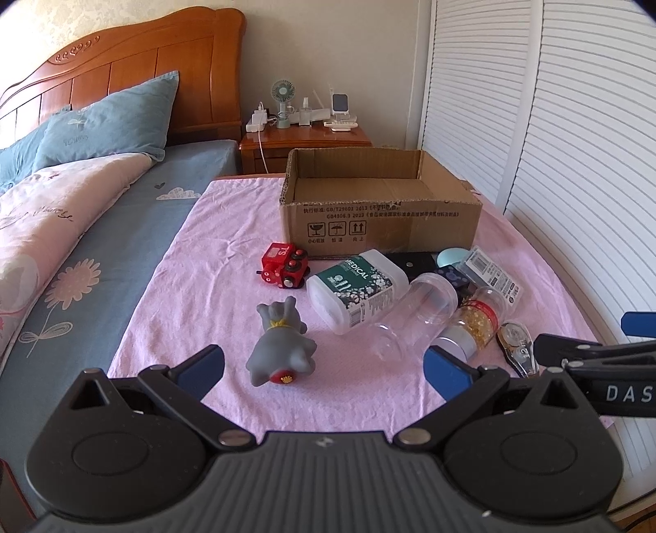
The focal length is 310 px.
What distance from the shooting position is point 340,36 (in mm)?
1050

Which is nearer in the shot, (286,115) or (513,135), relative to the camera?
(513,135)

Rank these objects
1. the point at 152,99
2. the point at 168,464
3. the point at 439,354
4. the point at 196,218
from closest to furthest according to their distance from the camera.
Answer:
the point at 168,464 → the point at 439,354 → the point at 196,218 → the point at 152,99

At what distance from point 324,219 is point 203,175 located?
2.106 ft

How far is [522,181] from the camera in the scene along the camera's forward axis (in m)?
0.639

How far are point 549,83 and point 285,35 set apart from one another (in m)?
1.079

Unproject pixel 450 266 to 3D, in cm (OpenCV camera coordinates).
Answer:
(14.5, -1.0, 33.2)

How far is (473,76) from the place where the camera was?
793mm

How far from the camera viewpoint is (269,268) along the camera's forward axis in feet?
1.092

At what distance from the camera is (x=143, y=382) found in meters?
0.078

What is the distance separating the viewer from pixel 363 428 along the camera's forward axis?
21.6cm

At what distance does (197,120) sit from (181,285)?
3.373 ft

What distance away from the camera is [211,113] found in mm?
1054

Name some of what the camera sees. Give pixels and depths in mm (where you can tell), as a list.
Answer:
- wooden nightstand (303, 144)
- red toy truck (286, 265): 333 mm
- blue pillow (106, 127): 805 mm
- clear jar (414, 316)
- white medical bottle (356, 289): 280 mm
- open cardboard box (381, 222): 351 mm

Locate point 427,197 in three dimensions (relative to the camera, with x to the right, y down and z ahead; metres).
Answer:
(0.177, -0.134, 0.495)

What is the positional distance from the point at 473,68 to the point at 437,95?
32.9cm

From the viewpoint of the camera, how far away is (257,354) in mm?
233

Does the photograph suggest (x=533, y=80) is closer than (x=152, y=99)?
Yes
